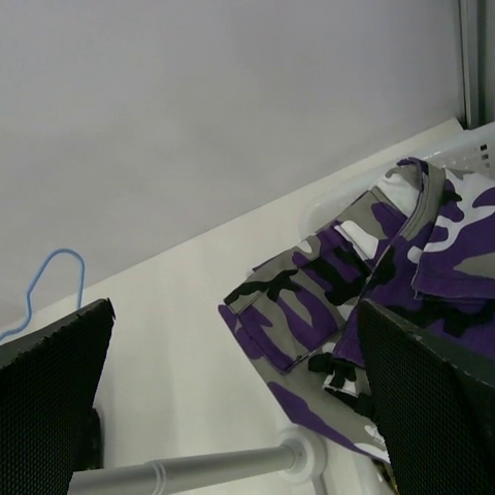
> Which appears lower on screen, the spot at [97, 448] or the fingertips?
The spot at [97, 448].
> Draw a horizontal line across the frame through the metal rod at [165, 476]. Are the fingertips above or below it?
Above.
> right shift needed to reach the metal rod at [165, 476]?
No.
